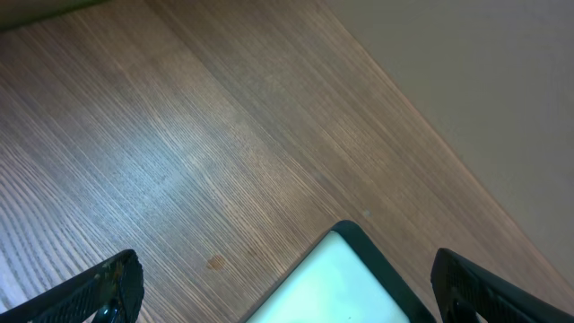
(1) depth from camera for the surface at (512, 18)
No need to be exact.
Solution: 36 centimetres
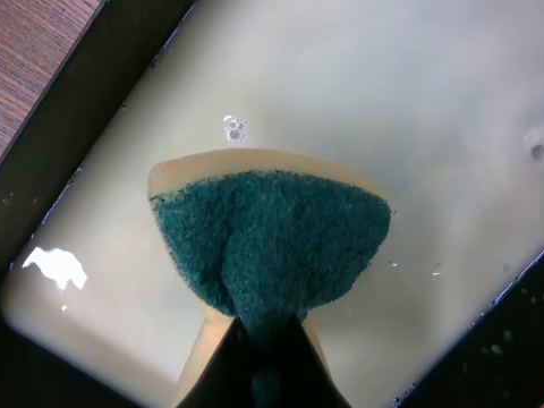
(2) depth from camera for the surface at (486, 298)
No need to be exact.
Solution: 16 centimetres
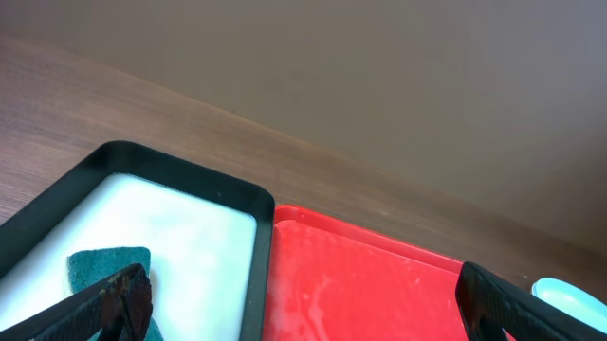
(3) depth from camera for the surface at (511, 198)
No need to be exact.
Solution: 73 centimetres
